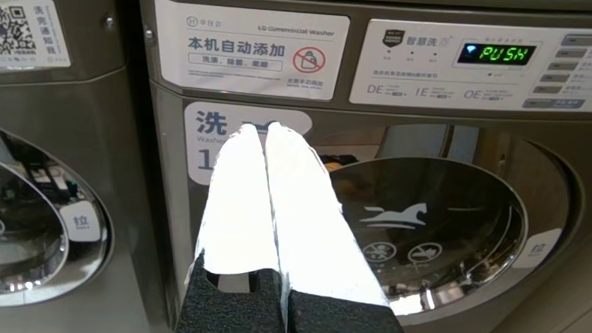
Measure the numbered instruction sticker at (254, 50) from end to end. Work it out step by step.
Real size ~ 18.8 cm
Edge pixels: (159, 40), (340, 59)
Size in the image = sqrt((340 - 159)**2 + (59 - 40)**2) = 182 px
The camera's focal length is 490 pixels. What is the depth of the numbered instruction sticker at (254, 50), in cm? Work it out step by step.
Distance = focal length * real size / size in the image = 490 * 18.8 / 182 = 50.6 cm
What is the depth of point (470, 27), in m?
0.459
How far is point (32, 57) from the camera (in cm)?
55.1
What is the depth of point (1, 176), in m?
0.719
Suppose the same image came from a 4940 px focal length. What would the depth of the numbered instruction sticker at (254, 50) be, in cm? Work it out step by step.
Distance = focal length * real size / size in the image = 4940 * 18.8 / 182 = 510.3 cm
